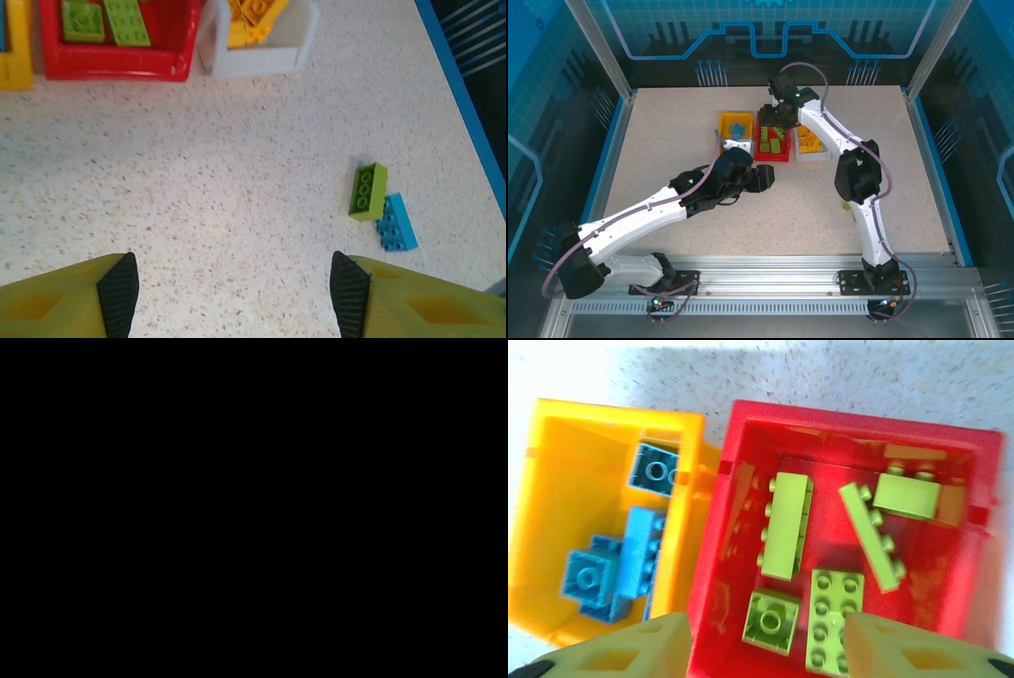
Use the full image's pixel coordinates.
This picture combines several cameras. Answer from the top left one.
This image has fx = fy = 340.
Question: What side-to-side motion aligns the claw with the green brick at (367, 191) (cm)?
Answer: For the green brick at (367, 191): 14.9 cm to the right.

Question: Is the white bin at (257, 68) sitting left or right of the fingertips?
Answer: The white bin at (257, 68)? right.

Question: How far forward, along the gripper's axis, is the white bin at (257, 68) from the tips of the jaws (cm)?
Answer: The white bin at (257, 68): 28.7 cm.

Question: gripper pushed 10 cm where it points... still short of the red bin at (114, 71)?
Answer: Yes.

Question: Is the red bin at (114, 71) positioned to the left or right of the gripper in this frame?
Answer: Left.

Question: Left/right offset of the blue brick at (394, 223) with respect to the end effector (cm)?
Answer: 18.1 cm to the right, approximately.

